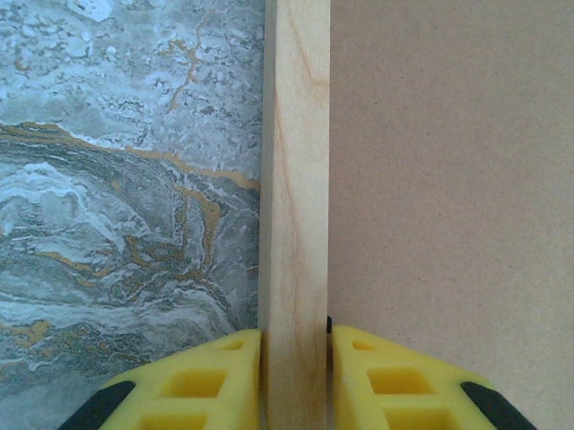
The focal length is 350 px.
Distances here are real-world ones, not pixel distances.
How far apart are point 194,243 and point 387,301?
6.3 centimetres

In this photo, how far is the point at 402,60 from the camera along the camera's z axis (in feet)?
0.386

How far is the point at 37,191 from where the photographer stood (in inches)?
3.33

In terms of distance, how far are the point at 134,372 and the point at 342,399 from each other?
40 millimetres

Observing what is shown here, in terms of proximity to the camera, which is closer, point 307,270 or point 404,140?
point 307,270

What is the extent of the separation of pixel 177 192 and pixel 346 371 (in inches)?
2.41

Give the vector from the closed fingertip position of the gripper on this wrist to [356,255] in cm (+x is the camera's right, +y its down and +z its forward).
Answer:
(1.9, -2.2, 1.8)

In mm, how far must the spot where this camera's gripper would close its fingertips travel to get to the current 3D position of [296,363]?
5

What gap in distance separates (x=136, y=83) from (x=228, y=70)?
0.99 inches

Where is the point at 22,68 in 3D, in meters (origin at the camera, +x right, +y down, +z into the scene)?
(-0.066, -0.036, 0.085)

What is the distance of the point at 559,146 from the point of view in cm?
13.1

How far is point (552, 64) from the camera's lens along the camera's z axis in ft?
0.436

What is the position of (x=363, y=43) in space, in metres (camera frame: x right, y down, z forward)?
(0.023, -0.056, 0.114)

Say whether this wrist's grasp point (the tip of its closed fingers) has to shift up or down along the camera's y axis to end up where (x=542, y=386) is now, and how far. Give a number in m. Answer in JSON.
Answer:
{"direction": "down", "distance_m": 0.027}

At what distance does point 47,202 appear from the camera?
0.279 feet

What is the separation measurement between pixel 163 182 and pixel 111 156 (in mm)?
14

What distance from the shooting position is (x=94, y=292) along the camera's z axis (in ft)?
0.286

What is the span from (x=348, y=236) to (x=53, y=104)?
0.287 feet

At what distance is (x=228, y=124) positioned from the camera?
0.099m

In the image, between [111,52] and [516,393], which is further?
[516,393]

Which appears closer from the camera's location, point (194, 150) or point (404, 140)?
point (194, 150)

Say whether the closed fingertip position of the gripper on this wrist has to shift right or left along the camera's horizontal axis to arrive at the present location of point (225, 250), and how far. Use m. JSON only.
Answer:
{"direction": "left", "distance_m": 0.019}

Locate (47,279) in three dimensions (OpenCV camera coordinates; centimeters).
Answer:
(-5.9, 1.6, 8.4)

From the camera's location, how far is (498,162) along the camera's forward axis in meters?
0.126

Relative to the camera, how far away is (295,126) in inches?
3.55
